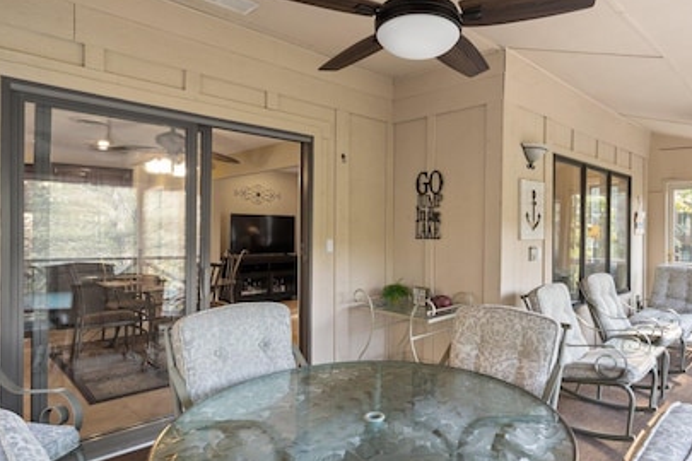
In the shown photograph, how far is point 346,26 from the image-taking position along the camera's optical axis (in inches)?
133

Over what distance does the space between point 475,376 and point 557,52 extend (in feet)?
8.45

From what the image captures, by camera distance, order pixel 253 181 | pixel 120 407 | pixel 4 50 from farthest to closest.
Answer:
pixel 253 181, pixel 120 407, pixel 4 50

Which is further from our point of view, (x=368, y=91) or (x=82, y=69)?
(x=368, y=91)

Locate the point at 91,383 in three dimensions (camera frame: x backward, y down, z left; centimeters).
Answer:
(-334, 101, 163)

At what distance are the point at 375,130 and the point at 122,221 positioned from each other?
2263 mm

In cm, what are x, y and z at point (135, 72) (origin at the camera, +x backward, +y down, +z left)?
(-322, -102, 131)

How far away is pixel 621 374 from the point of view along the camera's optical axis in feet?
9.77

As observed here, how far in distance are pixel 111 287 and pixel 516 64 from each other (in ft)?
11.3

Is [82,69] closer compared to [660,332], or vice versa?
[82,69]

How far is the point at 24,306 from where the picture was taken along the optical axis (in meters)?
3.01

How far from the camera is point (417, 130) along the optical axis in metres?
4.29

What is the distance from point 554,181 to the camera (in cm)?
414

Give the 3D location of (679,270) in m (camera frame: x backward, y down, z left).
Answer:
(-5.02, 0.50, -4.15)

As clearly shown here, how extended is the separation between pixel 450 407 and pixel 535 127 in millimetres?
2951

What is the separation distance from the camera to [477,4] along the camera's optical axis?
1760mm

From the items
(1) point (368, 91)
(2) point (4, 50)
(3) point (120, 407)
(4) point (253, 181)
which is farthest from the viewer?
(4) point (253, 181)

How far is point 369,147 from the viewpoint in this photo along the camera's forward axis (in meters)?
4.40

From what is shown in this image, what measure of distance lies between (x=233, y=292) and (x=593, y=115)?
6295mm

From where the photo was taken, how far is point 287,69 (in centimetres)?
383

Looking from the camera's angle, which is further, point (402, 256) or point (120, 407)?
point (402, 256)

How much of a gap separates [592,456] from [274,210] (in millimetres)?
7608

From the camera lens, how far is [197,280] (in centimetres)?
353
